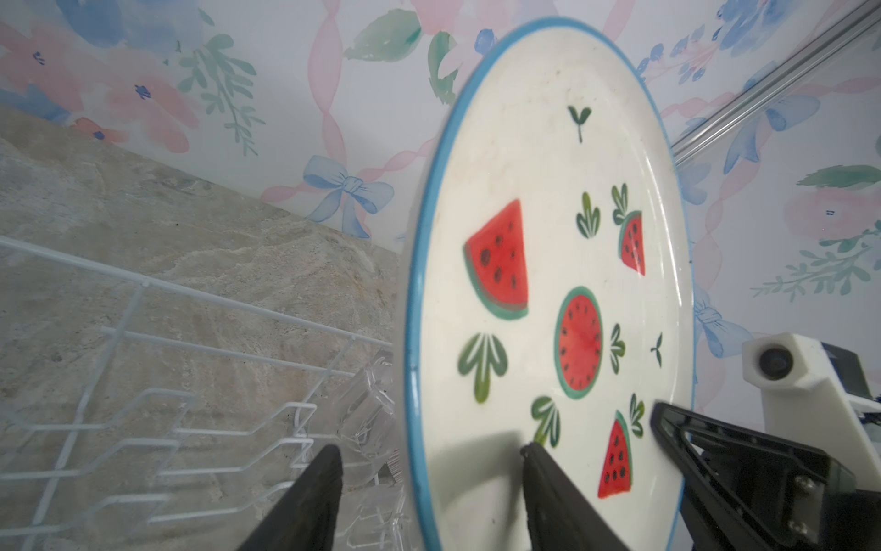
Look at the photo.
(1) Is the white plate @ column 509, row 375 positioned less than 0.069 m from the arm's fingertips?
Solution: yes
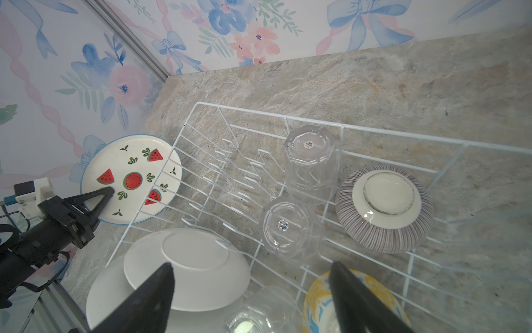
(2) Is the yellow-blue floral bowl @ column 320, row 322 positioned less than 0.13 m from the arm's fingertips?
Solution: no
